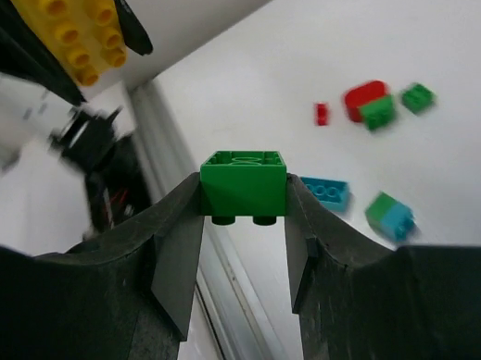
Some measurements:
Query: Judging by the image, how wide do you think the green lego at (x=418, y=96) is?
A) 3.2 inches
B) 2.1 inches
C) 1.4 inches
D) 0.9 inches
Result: C) 1.4 inches
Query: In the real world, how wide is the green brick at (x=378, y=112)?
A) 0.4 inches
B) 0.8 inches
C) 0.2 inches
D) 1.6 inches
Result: D) 1.6 inches
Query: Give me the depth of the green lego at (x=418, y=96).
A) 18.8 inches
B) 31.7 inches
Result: A) 18.8 inches
